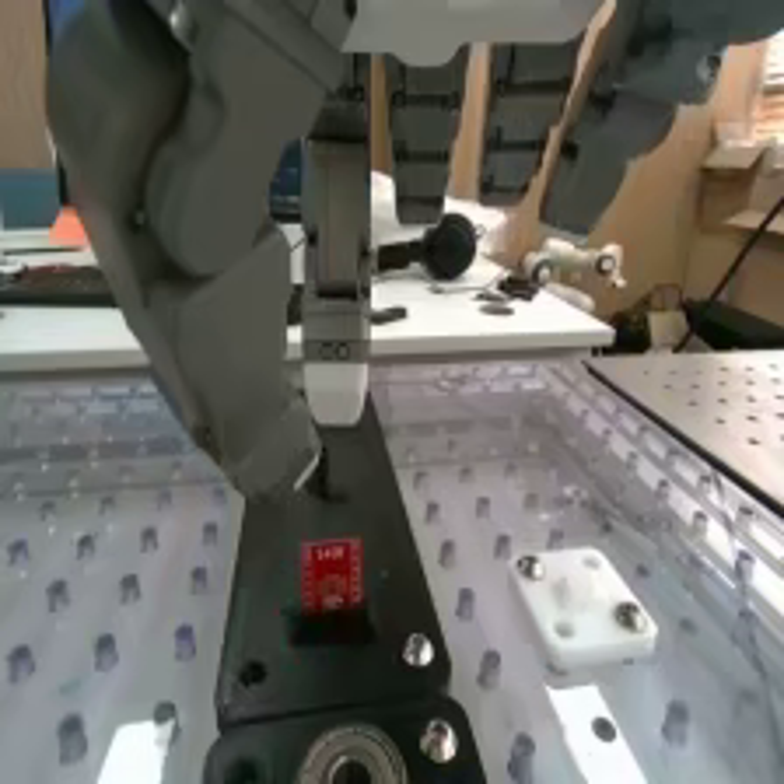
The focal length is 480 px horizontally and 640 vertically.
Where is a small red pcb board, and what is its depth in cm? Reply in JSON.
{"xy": [334, 568], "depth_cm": 15.5}
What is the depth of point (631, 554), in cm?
20.2
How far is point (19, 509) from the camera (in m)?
0.215
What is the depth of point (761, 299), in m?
2.475
